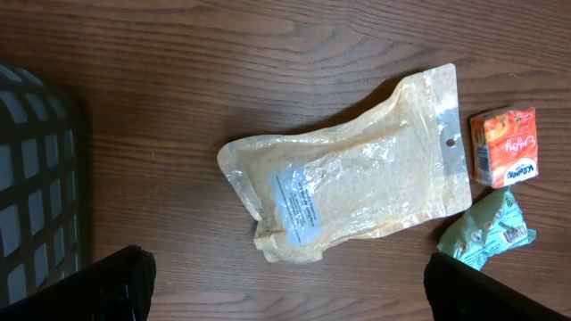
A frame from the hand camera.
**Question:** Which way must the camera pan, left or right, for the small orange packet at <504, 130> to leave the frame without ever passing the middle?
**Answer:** left

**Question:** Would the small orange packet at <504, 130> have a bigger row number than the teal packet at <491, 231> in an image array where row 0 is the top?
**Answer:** no

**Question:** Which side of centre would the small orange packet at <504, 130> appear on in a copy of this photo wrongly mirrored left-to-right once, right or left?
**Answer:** left

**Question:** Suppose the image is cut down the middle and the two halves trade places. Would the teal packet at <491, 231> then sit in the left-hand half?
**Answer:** yes

